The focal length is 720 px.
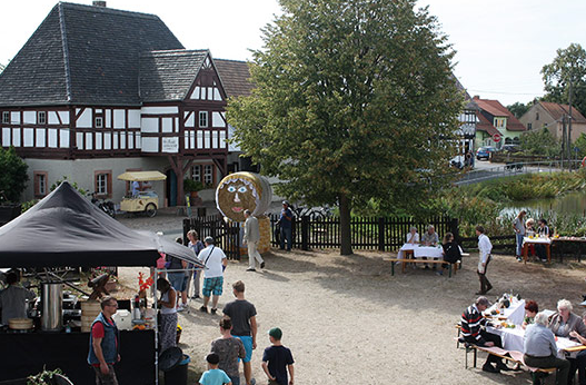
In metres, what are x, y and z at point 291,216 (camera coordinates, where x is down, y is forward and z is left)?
(0.78, 23.34, 0.04)

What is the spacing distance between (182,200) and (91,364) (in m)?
29.1

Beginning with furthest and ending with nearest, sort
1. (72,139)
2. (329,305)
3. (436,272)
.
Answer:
(72,139), (436,272), (329,305)

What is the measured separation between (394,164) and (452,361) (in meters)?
8.73

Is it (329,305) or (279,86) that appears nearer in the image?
(329,305)

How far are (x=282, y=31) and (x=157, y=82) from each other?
1733 centimetres

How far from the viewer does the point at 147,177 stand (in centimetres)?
3547

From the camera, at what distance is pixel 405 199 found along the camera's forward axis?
21.1 meters

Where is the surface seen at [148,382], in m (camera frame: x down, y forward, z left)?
(2.81, 10.61, 2.15)

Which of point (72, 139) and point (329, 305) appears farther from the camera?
point (72, 139)

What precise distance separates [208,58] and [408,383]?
94.3ft

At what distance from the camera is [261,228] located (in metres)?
22.6

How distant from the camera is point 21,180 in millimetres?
34654

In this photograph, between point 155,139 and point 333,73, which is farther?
point 155,139

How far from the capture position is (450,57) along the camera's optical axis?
21.0 meters

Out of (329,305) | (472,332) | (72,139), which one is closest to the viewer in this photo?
(472,332)

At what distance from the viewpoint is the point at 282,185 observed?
21.6 meters

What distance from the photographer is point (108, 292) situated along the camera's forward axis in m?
12.3

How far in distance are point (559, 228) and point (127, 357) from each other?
18.3 meters

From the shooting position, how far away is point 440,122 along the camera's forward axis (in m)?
21.1

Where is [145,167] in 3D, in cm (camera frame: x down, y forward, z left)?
(-133, 3810, 786)

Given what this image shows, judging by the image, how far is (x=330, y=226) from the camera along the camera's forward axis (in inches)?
951

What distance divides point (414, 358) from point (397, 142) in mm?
9036
